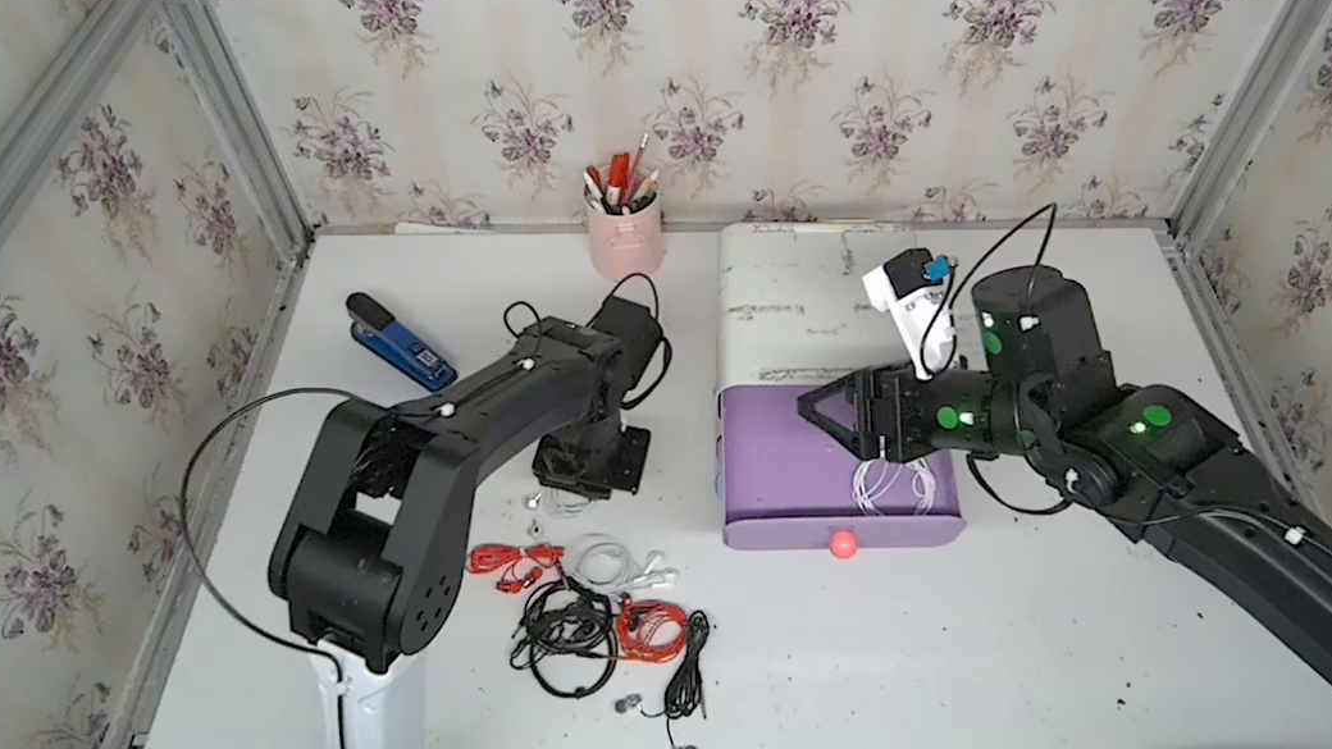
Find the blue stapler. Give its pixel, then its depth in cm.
(373, 325), 107.5 cm
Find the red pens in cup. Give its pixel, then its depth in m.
(616, 187), 1.137 m
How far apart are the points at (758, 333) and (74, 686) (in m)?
0.692
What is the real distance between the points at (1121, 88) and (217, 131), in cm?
107.7
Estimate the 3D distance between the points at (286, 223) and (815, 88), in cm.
70.3
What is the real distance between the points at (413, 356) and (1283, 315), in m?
1.007
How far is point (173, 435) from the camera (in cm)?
99.7
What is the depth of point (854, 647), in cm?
88.0
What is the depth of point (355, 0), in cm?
102.5
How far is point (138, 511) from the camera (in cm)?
94.5
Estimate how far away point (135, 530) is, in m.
0.937
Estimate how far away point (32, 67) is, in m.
0.799
